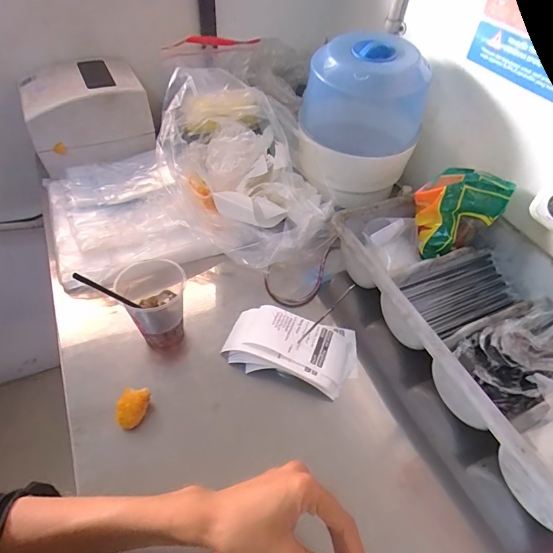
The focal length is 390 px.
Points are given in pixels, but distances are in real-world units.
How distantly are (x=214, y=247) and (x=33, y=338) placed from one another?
104.5 centimetres

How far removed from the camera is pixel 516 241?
0.627m

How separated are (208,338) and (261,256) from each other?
15.2 centimetres

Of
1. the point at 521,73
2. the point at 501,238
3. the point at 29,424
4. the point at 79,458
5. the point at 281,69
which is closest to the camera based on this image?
the point at 79,458

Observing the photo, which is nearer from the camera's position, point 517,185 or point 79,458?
point 79,458

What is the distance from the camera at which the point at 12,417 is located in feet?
4.710

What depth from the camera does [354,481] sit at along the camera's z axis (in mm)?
476

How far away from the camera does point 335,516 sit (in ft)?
0.892

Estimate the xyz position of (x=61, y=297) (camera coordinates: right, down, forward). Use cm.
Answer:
(-61.7, 6.2, 111.2)

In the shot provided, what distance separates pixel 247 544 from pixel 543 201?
553 mm

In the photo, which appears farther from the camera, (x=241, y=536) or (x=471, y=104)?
(x=471, y=104)

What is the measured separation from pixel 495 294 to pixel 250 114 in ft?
1.744

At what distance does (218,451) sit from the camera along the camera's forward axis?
50.3cm

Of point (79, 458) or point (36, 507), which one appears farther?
point (79, 458)

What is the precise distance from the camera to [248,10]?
1.016 m

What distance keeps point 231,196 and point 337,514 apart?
19.61 inches

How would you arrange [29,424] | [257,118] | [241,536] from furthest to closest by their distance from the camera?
[29,424], [257,118], [241,536]

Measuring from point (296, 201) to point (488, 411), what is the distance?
42.5 centimetres

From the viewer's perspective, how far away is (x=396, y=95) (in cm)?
62.5

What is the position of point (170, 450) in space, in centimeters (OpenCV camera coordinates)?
(-13.6, 22.5, 49.9)

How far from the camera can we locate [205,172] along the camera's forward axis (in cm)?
68.0

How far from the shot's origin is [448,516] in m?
0.441

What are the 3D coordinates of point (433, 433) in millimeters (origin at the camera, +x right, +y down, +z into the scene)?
(223, 223, 549)
